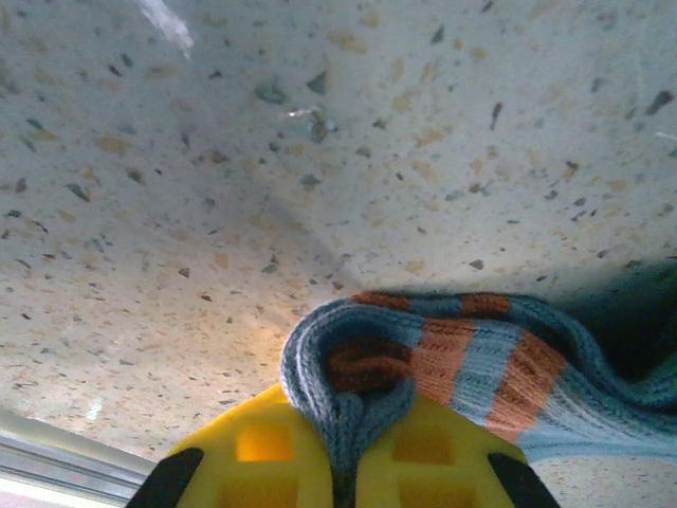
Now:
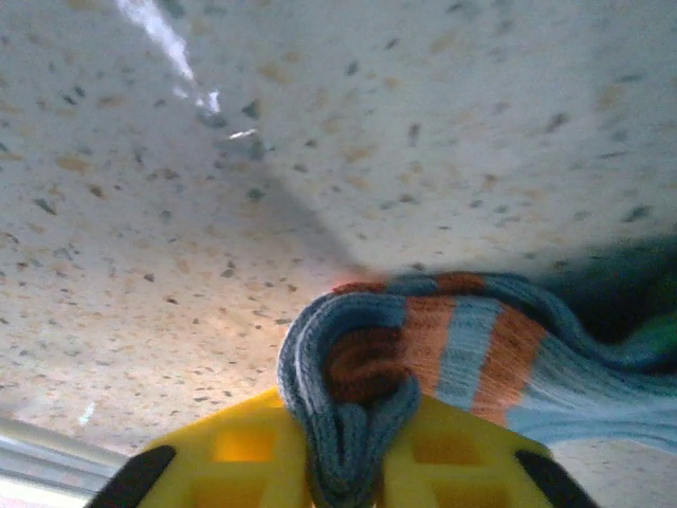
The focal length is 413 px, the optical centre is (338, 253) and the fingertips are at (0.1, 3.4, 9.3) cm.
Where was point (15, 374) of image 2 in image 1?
[34, 372]
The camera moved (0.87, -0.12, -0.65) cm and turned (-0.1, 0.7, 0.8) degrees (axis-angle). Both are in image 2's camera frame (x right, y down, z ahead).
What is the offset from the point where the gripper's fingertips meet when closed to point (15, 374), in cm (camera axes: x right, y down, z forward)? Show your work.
Match in image 1: (34, 372)
Lens distortion: small
With the camera's turn undone = (34, 372) rotated by (0.1, -0.7, -0.8) degrees = (28, 377)
Disparity in x = 28 - 15 = 13 px
Pixels from centre = 28 - 338 = -310 px
Depth = (focal length * move right - pixels from centre * move ahead) / disparity = (413 * 0.87 - (-310) * (-0.65)) / 13 = (359.31 - 201.5) / 13 = 157.81 / 13 = 12.1 cm
Right of the camera = (x - centre x) * depth / focal length = (15 - 338) * 12.1 / 413 = -9.5 cm
Down from the camera = (y - centre y) * depth / focal length = (374 - 253) * 12.1 / 413 = 3.5 cm
From the fingertips = (right, down, depth) - fingertips = (-9.5, 3.5, 12.1) - (0.1, 3.4, 9.3) = (-9.6, 0.1, 2.8) cm
Is that point where the fingertips would close? no
